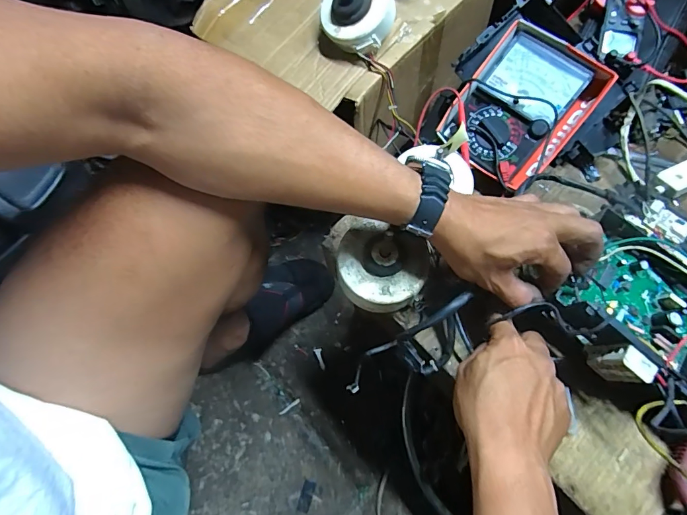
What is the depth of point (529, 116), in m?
0.453
